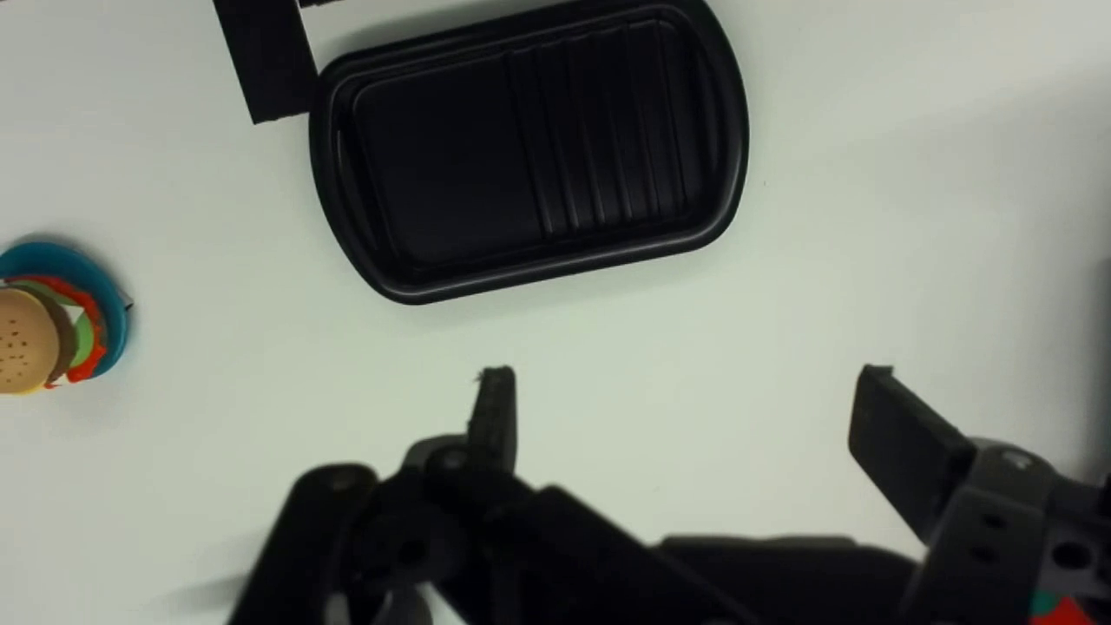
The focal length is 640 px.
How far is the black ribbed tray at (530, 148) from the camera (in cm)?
37.7
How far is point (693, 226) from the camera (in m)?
0.39
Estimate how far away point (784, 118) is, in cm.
39.1
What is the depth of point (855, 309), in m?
0.42
